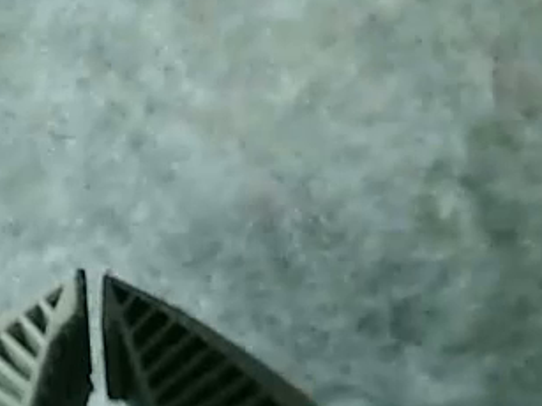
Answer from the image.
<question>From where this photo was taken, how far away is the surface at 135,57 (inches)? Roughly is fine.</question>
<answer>7</answer>
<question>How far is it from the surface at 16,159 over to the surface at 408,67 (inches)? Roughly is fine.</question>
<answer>3</answer>
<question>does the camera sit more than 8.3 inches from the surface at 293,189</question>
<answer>No</answer>
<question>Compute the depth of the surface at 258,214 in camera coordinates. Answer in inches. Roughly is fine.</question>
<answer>6</answer>
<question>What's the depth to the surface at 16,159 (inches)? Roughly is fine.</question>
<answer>6</answer>
